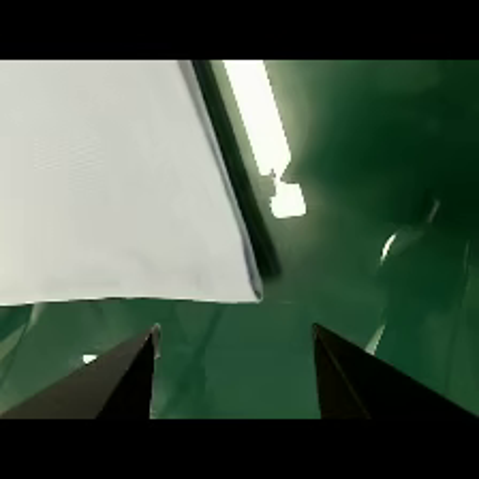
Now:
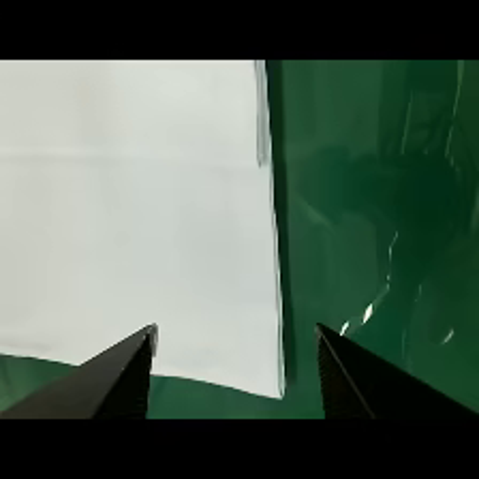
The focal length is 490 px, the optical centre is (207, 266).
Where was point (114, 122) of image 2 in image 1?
out of view
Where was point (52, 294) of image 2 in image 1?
out of view
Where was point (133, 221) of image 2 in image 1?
[41, 133]
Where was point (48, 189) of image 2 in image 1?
out of view
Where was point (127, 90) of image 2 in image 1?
out of view
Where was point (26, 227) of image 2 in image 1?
out of view
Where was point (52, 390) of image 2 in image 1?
on the gripper
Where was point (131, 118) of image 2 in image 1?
out of view
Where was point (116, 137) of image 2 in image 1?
out of view
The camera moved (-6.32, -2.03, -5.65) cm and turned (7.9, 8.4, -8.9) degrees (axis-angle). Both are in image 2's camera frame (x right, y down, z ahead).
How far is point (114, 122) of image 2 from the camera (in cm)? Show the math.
Match in image 1: out of view, so can't triangulate
Depth by eye ≈ 27.2 cm
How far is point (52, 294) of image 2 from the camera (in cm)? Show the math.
Match in image 1: out of view, so can't triangulate
Depth by eye ≈ 33.0 cm
